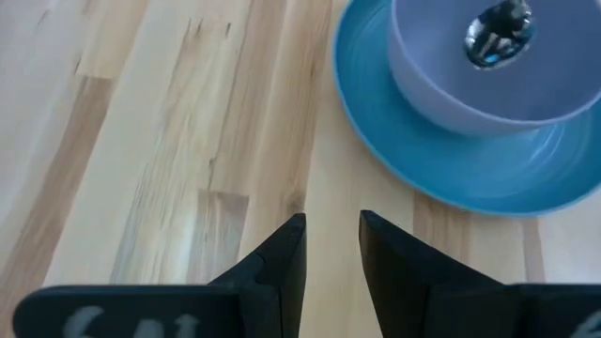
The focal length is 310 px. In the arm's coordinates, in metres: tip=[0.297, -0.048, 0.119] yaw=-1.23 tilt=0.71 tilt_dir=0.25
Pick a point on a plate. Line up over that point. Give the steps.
Plate: at (522, 174)
Going straight down, the gripper lands at: (304, 257)
Offset right in the image ≈ 0.182 m
Offset up in the image ≈ 0.066 m
Image right, in the arm's axes = (cos(yaw), sin(yaw)) = (cos(-1.23), sin(-1.23)) = (0.334, -0.942)
Image up, in the arm's axes = (-sin(yaw), cos(yaw)) = (0.942, 0.334)
Move = offset right * image right + offset up * image up = 0.182 * (0.334, -0.942) + 0.066 * (0.942, 0.334) = (0.123, -0.149) m
Target = tip + move = (0.297, -0.048) + (0.123, -0.149) = (0.420, -0.197) m
Length of the move = sqrt(0.123^2 + (-0.149)^2) = 0.193 m
Already lined up (within 0.02 m)? 0.193 >= 0.02, so no
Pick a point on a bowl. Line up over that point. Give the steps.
Bowl: at (522, 97)
Going straight down, the gripper lands at: (304, 257)
Offset right in the image ≈ 0.178 m
Offset up in the image ≈ 0.124 m
Image right, in the arm's axes = (cos(yaw), sin(yaw)) = (cos(-1.23), sin(-1.23)) = (0.334, -0.942)
Image up, in the arm's axes = (-sin(yaw), cos(yaw)) = (0.942, 0.334)
Move = offset right * image right + offset up * image up = 0.178 * (0.334, -0.942) + 0.124 * (0.942, 0.334) = (0.176, -0.126) m
Target = tip + move = (0.297, -0.048) + (0.176, -0.126) = (0.473, -0.174) m
Length of the move = sqrt(0.176^2 + (-0.126)^2) = 0.216 m
Already lined up (within 0.02 m)? 0.216 >= 0.02, so no
